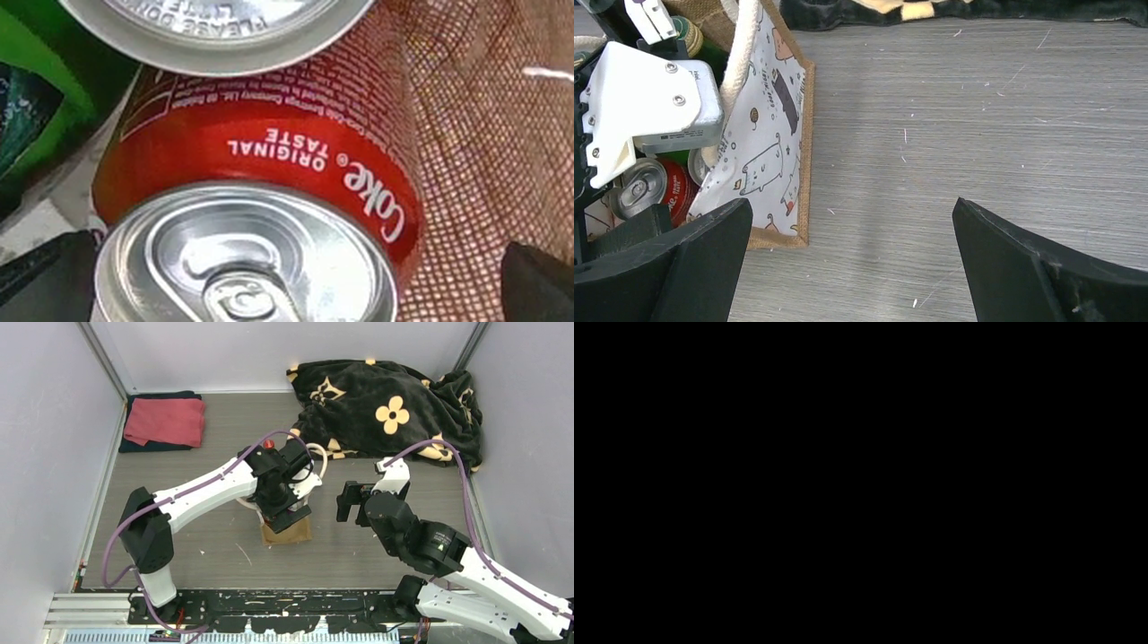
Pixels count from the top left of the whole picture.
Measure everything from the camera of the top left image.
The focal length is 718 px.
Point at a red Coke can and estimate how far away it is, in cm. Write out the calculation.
Pixel: (255, 229)
Edge pixels: (106, 224), (415, 191)
Size in the image = sqrt((415 - 106)^2 + (224 - 191)^2) = 311 px
True size: about 5.2 cm
Depth = focal length * true size / size in the image = 718 * 5.2 / 311 = 12.0 cm
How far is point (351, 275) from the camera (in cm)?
12.1
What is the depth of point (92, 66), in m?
0.12
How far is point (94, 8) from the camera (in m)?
0.10
